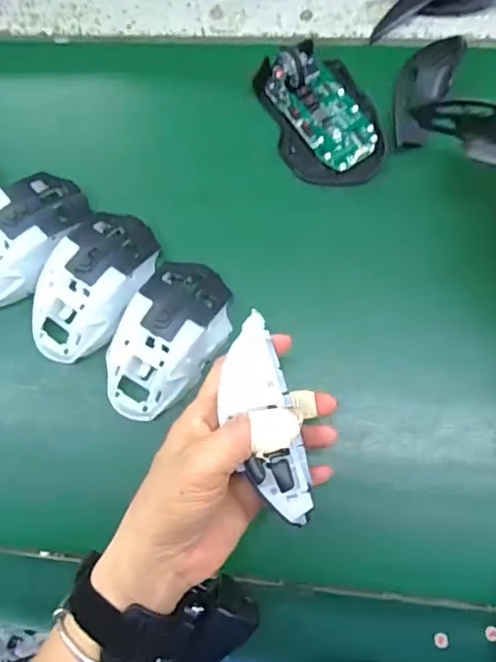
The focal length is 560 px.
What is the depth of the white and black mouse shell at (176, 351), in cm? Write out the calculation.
Opposite edges: (214, 270), (116, 412)
Actual size ≈ 11.9 cm
Size in pixels = √((214 - 116)² + (412 - 270)²) = 173 px
Distance = focal length × actual size / size in pixels = 560 × 11.9 / 173 = 38.5 cm
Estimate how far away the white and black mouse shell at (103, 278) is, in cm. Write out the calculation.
Opposite edges: (134, 216), (42, 355)
Actual size ≈ 12.0 cm
Size in pixels = √((134 - 42)² + (355 - 216)²) = 167 px
Distance = focal length × actual size / size in pixels = 560 × 12.0 / 167 = 40.2 cm
